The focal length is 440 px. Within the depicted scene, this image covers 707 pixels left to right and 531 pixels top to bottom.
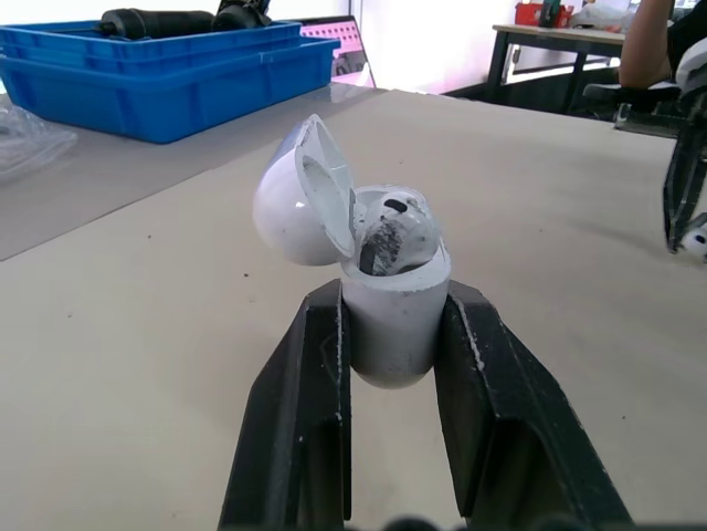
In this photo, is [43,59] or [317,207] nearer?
[317,207]

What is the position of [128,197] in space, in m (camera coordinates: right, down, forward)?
(-0.157, -0.047, 0.297)

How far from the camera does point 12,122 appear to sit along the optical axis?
1.065 feet

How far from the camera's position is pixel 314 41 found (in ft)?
2.035

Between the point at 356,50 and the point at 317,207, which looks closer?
the point at 317,207

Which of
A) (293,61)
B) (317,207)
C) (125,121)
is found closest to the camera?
(317,207)

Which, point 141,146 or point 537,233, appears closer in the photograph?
point 537,233

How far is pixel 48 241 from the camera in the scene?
0.243 meters

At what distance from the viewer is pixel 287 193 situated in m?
0.067

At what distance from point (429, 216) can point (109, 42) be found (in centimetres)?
40.1

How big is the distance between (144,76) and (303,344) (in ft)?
1.244

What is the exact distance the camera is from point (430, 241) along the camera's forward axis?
0.076 metres

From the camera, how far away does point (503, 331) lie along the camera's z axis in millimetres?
72

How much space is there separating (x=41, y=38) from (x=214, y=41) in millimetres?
150

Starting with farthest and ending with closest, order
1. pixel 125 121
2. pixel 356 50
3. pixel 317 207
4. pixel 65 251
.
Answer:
pixel 356 50 → pixel 125 121 → pixel 65 251 → pixel 317 207

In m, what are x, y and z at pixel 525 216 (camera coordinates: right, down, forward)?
(0.115, -0.033, 0.295)

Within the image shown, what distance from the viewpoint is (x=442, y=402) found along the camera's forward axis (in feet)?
0.266

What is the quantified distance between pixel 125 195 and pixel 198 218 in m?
0.068

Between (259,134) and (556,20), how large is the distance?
5.667 ft

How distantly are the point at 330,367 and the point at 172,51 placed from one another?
415mm

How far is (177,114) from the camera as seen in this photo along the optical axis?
39.2cm

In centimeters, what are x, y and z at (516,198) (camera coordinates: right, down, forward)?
(11.8, -4.9, 32.0)

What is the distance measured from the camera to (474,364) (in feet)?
0.215
